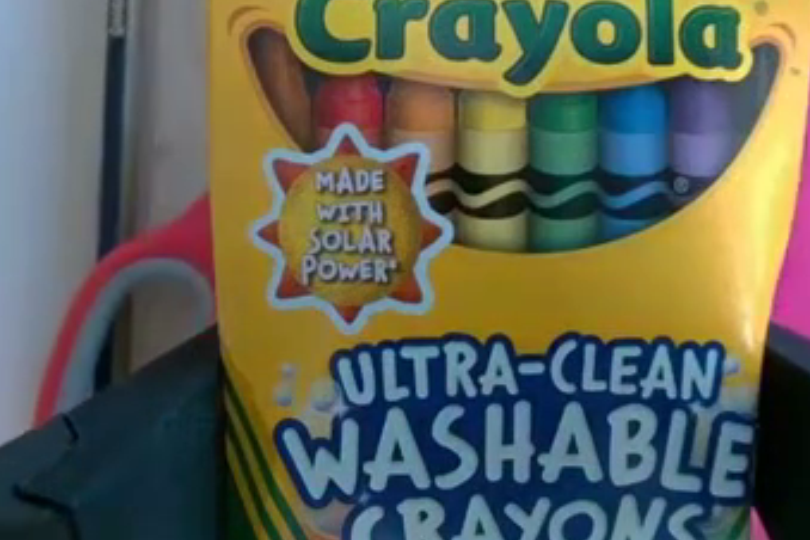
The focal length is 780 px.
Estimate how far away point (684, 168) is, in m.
0.083
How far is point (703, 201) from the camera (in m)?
0.083
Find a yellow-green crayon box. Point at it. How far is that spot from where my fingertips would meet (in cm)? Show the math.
Where the fingertips would meet: at (494, 346), depth ≈ 10.9 cm
Yellow-green crayon box: at (510, 111), depth ≈ 8.1 cm
Ahead = object depth - fingertip depth = 8.1 - 10.9 = -2.8 cm
Right of the fingertips ≈ -0.1 cm
Down from the fingertips ≈ -2.9 cm
Straight-line distance = sqrt(ahead^2 + right^2 + down^2) = sqrt((-2.8)^2 + (-0.1)^2 + (-2.9)^2) = 4.0 cm
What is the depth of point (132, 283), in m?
0.143
